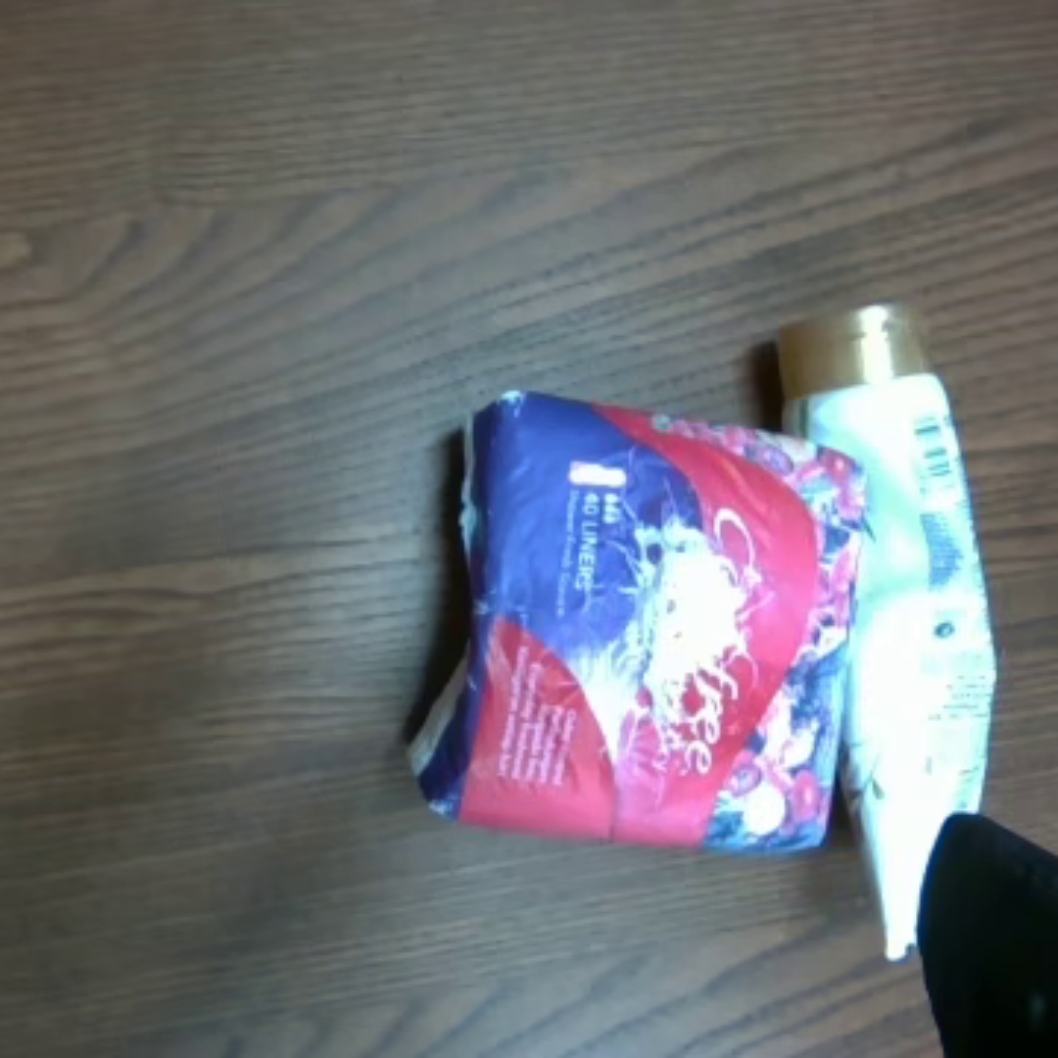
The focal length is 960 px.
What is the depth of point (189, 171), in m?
0.34
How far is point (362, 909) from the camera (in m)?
0.33
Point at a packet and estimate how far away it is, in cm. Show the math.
Position in the image: (633, 718)
Edge pixels: (609, 840), (677, 419)
Apparent span = sqrt((677 - 609)**2 + (840 - 419)**2) = 426 px
Physical span ~ 13.0 cm
Depth = focal length * physical span / apparent span = 960 * 13.0 / 426 = 29.3 cm
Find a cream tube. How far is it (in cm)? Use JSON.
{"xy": [868, 407], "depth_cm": 31.0}
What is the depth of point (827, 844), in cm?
34.4
